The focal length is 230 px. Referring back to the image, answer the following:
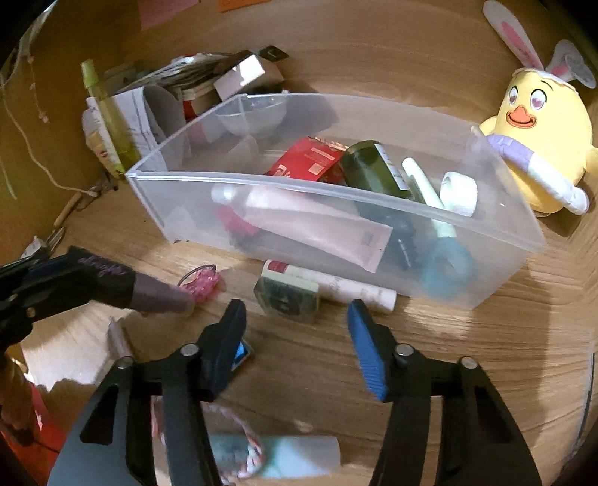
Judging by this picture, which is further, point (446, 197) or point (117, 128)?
point (117, 128)

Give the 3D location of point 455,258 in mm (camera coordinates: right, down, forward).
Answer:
(78, 5, 93)

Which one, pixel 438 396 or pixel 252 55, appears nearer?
pixel 438 396

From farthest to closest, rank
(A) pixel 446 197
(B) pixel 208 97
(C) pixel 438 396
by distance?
(B) pixel 208 97 → (A) pixel 446 197 → (C) pixel 438 396

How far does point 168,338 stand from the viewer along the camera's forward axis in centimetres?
13.2

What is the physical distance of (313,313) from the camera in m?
0.13

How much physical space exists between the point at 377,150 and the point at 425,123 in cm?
8.6

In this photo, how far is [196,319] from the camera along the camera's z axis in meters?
0.14

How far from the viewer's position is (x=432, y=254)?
3.80 inches

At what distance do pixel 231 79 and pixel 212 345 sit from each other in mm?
300

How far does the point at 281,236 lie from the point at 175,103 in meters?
0.25

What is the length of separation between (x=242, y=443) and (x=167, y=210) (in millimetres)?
157

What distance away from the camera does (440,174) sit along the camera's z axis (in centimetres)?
20.4

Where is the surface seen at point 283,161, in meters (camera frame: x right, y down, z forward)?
(-0.011, -0.083, 0.210)

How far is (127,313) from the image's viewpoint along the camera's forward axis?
0.476 ft

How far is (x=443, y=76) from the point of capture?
195 mm

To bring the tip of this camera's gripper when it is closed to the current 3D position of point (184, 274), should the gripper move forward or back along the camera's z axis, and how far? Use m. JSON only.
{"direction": "forward", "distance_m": 0.036}

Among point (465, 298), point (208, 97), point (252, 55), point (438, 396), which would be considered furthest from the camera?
point (208, 97)

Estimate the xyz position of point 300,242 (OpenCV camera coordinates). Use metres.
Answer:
(0.003, -0.003, 0.129)

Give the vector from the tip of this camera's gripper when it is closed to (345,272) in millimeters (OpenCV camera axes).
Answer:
(30, -22, 9)

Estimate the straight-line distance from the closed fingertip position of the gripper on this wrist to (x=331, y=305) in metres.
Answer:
0.02

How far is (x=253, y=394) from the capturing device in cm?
10.8

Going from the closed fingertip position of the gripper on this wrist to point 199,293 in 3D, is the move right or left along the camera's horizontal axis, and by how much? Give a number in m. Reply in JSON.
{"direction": "left", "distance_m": 0.068}

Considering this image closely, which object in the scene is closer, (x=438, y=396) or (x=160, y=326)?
(x=438, y=396)

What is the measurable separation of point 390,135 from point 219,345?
0.23 metres

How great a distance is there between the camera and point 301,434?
0.300 ft

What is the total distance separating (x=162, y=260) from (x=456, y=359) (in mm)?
232
